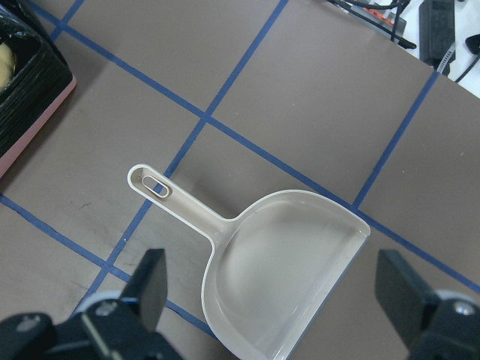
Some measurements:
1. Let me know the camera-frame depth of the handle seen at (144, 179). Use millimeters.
The distance from the camera to the handle seen at (144, 179) is 466 mm.
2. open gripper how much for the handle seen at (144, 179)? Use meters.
The real width of the handle seen at (144, 179) is roughly 0.04 m.
